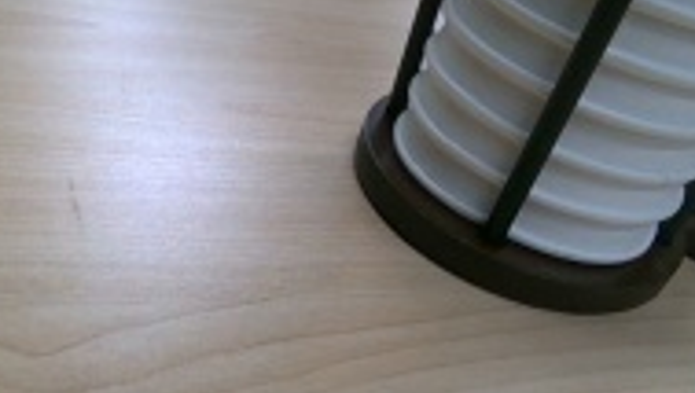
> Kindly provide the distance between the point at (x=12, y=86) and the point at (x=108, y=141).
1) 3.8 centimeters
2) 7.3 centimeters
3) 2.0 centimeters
1
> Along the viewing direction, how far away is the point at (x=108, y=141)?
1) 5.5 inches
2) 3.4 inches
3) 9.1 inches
3
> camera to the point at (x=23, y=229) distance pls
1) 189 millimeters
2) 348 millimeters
1
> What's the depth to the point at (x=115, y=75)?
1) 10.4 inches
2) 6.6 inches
1
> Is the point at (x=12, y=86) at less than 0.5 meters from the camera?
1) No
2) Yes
2
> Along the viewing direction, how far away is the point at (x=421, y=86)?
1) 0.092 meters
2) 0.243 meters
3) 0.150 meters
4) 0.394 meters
2
